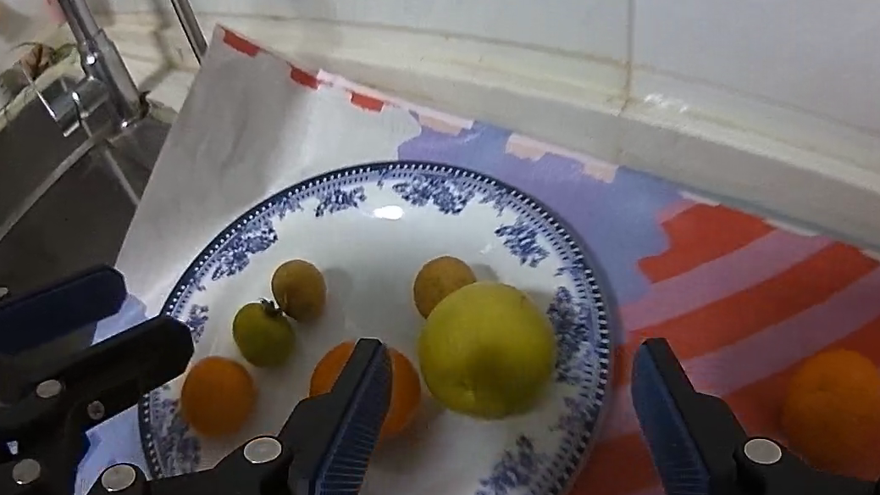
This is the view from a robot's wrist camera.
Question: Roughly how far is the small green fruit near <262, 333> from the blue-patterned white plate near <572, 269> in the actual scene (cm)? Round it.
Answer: 14 cm

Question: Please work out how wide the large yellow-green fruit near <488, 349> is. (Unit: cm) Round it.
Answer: 5 cm

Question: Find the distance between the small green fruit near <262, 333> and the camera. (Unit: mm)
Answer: 203 mm

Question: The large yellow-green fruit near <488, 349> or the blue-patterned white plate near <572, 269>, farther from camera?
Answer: The blue-patterned white plate

